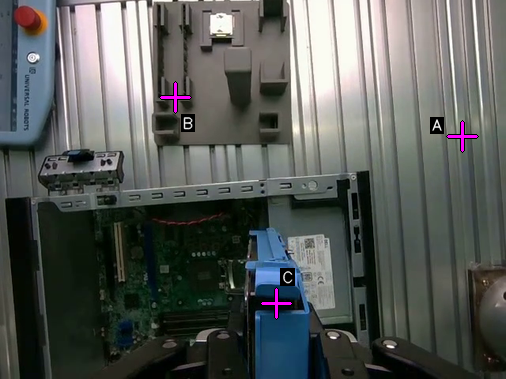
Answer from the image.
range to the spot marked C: 12 cm
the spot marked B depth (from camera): 47 cm
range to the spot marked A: 48 cm
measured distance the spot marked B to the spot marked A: 45 cm
